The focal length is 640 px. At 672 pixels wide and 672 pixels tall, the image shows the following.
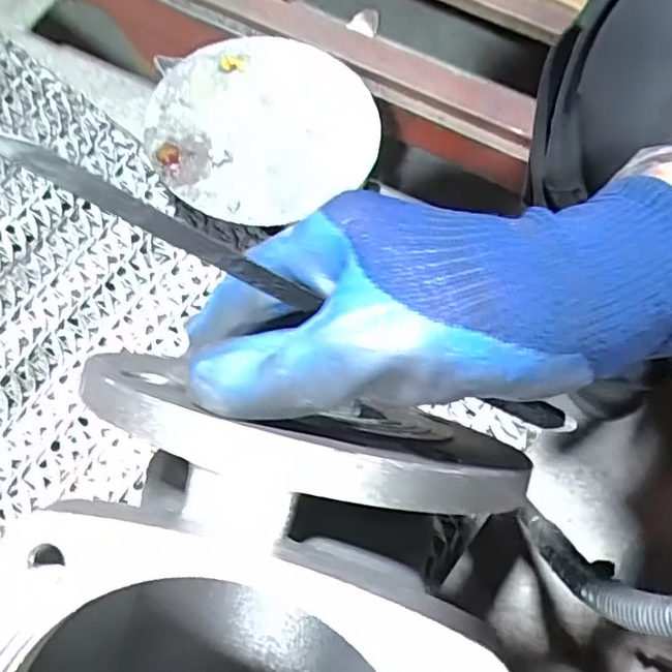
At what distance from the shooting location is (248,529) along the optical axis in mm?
176

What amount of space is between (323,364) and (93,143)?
0.410 m

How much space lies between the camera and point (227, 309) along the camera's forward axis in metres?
0.213

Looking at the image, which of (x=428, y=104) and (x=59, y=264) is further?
(x=428, y=104)

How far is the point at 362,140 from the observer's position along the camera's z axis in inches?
18.77

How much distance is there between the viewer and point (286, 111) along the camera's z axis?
0.476 m

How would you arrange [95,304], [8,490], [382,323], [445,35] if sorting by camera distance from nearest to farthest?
[382,323]
[8,490]
[95,304]
[445,35]

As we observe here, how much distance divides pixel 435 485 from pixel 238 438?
0.059m

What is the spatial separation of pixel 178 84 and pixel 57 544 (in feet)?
1.269

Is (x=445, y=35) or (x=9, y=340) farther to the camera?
(x=445, y=35)

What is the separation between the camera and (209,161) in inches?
17.65

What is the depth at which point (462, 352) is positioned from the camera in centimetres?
16.5

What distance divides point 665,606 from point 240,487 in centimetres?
26.0

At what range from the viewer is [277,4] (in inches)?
25.65

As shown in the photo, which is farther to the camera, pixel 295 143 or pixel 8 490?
pixel 295 143

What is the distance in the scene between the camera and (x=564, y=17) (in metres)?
0.704

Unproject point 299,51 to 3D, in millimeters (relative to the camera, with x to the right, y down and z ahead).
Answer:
(-28, -218, 492)

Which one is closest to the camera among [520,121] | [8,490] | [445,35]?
[8,490]

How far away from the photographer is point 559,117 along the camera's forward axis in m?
0.303

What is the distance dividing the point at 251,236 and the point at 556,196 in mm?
226

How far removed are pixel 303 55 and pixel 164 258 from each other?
0.189 metres

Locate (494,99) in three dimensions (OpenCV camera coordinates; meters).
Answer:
(0.156, -0.232, 0.629)

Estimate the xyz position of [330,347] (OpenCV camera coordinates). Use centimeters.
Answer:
(-0.1, 0.3, 16.8)
